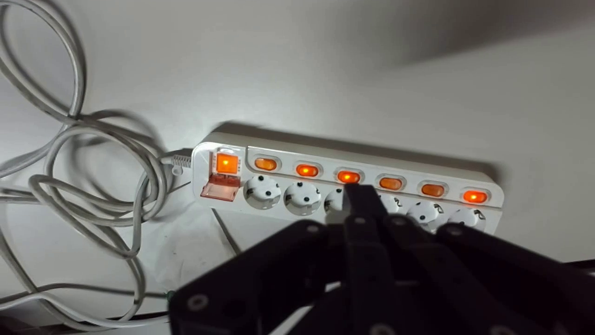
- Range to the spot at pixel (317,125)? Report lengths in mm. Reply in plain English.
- About 363 mm.
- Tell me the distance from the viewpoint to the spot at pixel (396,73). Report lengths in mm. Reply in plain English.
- 339 mm or so.
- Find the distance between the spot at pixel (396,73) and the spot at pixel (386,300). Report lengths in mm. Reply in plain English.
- approx 298 mm
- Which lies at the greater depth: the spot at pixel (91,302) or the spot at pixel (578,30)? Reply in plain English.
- I think the spot at pixel (91,302).
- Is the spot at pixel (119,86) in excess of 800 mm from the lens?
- no
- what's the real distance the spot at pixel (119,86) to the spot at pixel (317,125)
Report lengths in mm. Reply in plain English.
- 214 mm
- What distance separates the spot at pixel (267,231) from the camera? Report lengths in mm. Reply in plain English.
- Looks like 417 mm.
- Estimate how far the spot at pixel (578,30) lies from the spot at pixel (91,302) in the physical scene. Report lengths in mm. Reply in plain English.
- Somewhere around 654 mm.
